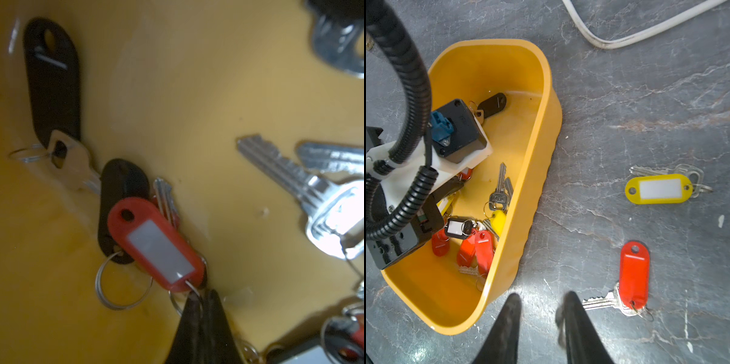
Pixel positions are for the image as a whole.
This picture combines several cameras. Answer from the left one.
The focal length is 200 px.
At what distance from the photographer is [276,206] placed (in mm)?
70

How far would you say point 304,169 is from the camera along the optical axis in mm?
63

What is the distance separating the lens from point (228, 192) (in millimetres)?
75

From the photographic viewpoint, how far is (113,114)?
82mm

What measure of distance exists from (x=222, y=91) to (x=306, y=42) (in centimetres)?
2.6

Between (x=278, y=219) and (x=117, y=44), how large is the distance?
80mm

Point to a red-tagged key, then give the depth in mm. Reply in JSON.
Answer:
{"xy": [155, 242], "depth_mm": 86}

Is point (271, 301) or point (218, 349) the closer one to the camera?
point (218, 349)

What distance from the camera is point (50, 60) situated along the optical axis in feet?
0.260

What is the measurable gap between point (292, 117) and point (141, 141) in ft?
0.177

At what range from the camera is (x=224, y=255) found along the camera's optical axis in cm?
8.4

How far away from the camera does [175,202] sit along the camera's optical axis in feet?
0.278

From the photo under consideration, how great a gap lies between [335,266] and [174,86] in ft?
0.272

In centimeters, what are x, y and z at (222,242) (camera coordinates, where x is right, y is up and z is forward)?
(1.7, -2.4, 8.3)

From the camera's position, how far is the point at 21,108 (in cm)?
9.6

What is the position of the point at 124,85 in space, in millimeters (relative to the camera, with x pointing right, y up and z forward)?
(-20, 33, 76)

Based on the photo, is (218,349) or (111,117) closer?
(218,349)
